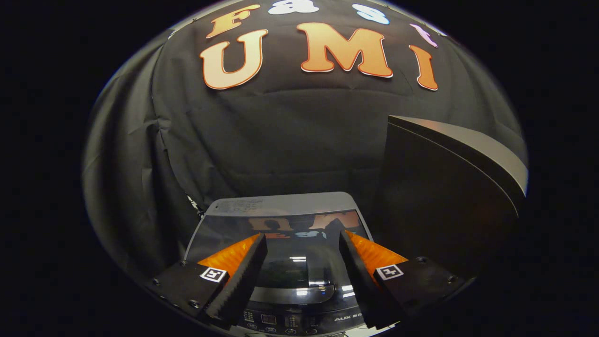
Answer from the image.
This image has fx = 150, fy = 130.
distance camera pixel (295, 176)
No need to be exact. about 69 centimeters
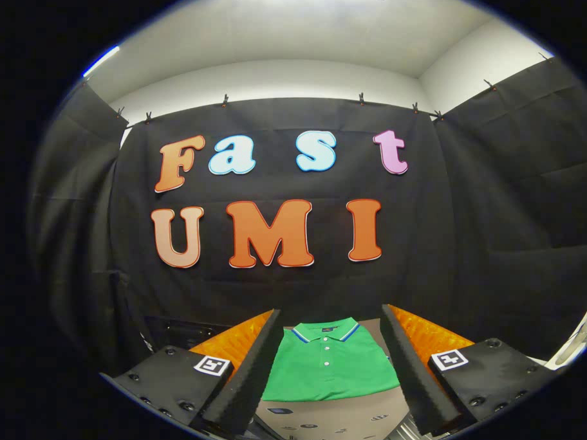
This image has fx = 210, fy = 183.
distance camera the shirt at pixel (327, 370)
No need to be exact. about 28 centimeters
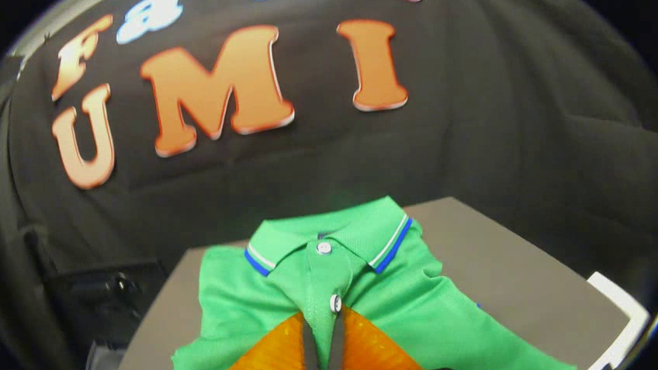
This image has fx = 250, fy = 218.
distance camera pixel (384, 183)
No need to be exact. about 70 centimeters
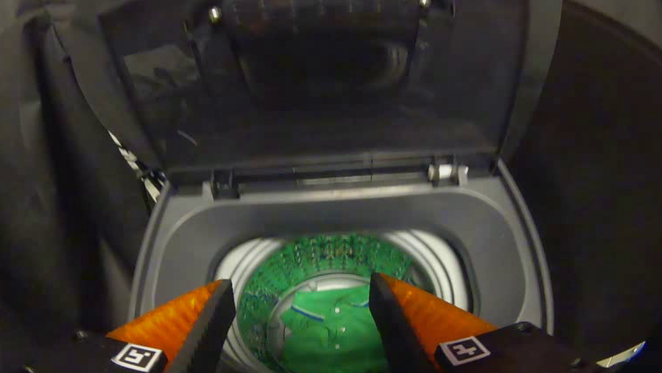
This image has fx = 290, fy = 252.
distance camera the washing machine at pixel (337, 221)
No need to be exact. about 32 centimeters
